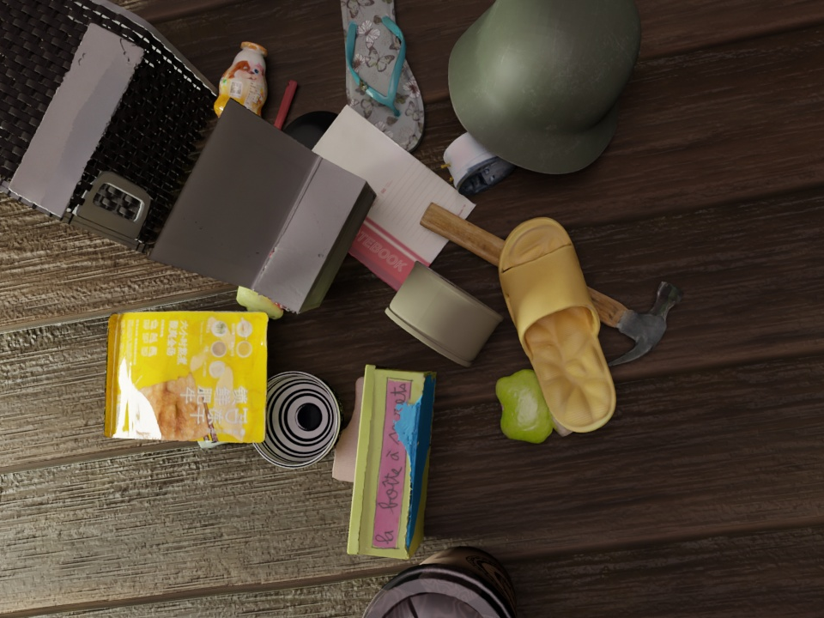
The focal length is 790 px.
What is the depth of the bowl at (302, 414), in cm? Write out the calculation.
Edges: (297, 371), (297, 468)
Real size parallel to the image plane: about 12.5 cm
Size in the image = 468 - 371 = 97 px
Depth = focal length * real size / size in the image = 790 * 12.5 / 97 = 101.8 cm
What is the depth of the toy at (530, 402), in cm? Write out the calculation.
Edges: (502, 377), (541, 443)
Real size parallel to the image plane: about 9.5 cm
Size in the image = sqrt((541 - 502)^2 + (443 - 377)^2) = 77 px
Depth = focal length * real size / size in the image = 790 * 9.5 / 77 = 97.5 cm
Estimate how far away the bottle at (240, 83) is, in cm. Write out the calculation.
Edges: (251, 42), (251, 111)
Real size parallel to the image plane: about 9.3 cm
Size in the image = 111 - 42 = 69 px
Depth = focal length * real size / size in the image = 790 * 9.3 / 69 = 106.5 cm
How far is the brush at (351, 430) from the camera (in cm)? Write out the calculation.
Edges: (358, 377), (348, 482)
Real size parallel to the image plane: about 13.7 cm
Size in the image = sqrt((358 - 348)^2 + (482 - 377)^2) = 105 px
Depth = focal length * real size / size in the image = 790 * 13.7 / 105 = 103.1 cm
